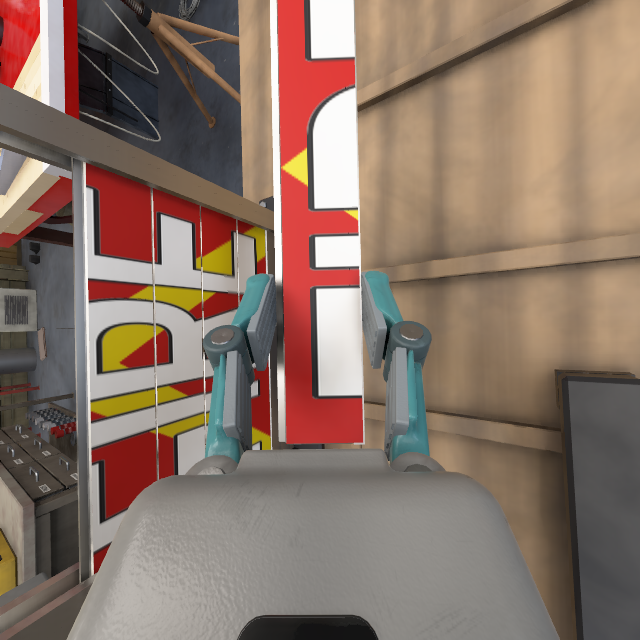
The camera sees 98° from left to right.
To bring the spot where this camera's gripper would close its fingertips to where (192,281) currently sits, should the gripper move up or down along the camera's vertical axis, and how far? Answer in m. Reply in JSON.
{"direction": "up", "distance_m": 0.026}

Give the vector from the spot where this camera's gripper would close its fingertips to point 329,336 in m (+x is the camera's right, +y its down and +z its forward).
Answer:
(0.006, 0.014, 0.002)

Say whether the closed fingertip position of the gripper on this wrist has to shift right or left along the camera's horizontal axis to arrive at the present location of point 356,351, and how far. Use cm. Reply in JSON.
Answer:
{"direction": "right", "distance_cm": 1.9}

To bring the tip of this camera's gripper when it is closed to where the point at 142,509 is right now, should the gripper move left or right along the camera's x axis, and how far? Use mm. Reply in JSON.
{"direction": "left", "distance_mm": 30}

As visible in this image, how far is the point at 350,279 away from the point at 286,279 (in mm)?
32

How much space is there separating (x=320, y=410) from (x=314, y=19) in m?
0.198

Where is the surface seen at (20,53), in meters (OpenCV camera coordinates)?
(-1.005, -0.895, 0.925)

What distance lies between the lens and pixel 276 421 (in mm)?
312

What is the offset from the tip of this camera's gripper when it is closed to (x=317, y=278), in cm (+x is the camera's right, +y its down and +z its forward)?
(0.0, -1.5, 0.2)

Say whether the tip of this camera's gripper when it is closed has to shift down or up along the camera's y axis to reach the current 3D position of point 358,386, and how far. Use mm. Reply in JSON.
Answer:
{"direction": "down", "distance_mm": 39}

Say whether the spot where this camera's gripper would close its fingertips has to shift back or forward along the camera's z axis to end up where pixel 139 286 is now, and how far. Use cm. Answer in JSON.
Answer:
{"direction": "forward", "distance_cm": 6.1}

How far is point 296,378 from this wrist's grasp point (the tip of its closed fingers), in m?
0.037

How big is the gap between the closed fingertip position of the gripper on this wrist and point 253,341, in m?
0.040

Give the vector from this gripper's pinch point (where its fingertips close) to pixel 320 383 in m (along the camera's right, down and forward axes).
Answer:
(0.001, 0.038, 0.002)

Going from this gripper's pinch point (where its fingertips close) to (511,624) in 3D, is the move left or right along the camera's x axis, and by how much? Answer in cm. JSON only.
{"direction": "right", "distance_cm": 2.7}

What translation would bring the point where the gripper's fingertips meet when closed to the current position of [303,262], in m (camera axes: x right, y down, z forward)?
(-0.007, -0.023, 0.003)

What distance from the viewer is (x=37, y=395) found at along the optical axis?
13.267 feet

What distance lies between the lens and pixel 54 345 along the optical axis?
11.807 ft

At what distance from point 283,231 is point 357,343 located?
68 millimetres

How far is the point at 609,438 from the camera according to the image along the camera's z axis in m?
0.176
